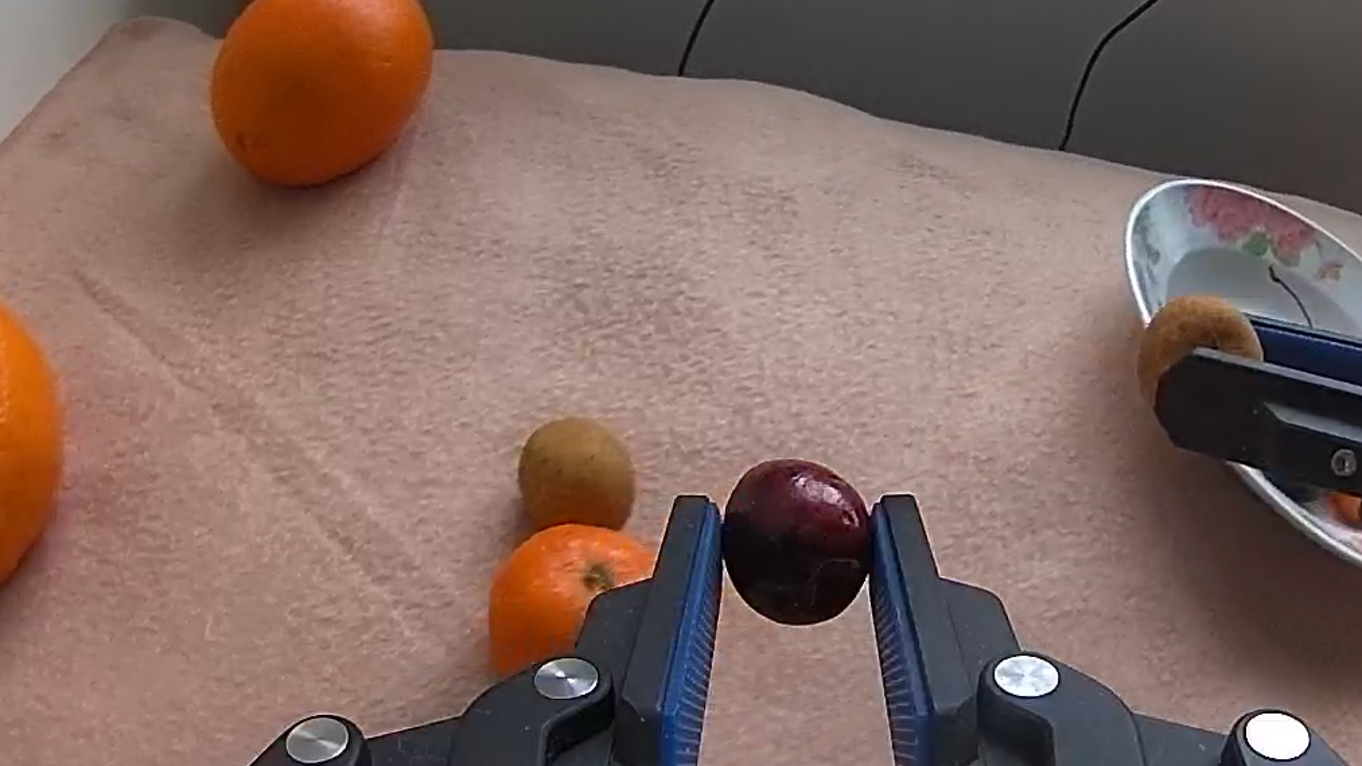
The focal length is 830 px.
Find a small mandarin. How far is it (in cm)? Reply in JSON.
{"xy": [557, 595], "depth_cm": 13.2}
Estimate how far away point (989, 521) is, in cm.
20.0
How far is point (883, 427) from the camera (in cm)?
21.4
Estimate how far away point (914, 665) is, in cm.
8.3
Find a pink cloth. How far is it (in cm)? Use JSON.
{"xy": [813, 249], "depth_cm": 25.4}
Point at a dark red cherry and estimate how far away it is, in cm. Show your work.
Pixel: (796, 541)
Endpoints: (797, 459), (797, 626)
Apparent size = 626 − 459 = 167 px
True size ≈ 2.4 cm
Depth = focal length × true size / apparent size = 830 × 2.4 / 167 = 11.9 cm
